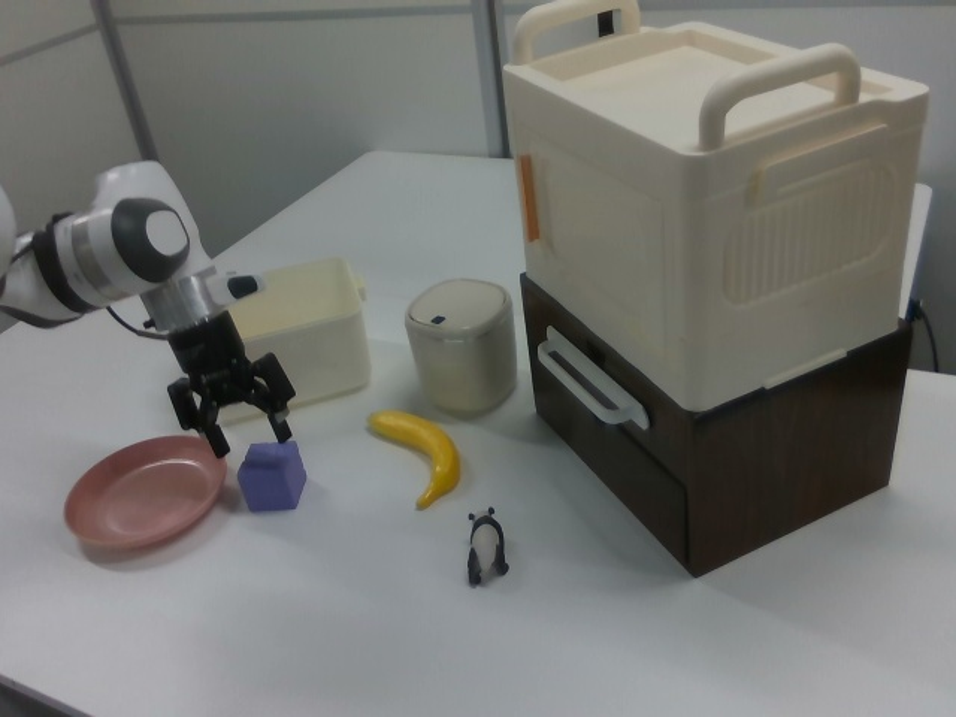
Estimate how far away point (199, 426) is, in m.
1.081
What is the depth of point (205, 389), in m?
1.048
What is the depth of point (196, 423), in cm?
108.7
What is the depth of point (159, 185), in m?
0.973
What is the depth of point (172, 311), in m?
0.992
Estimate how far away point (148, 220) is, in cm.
90.5
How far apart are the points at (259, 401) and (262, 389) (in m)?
0.021
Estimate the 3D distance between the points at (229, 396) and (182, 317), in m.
0.112
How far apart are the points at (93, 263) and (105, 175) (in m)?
0.126
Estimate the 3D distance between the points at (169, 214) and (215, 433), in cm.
28.4
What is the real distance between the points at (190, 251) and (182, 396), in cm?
18.2
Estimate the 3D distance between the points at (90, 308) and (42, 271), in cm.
5.9
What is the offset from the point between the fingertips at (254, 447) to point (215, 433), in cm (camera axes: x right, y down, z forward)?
-4.9, -1.5, 0.9
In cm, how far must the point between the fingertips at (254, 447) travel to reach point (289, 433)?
5.5
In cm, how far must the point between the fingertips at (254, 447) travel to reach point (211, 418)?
6.5
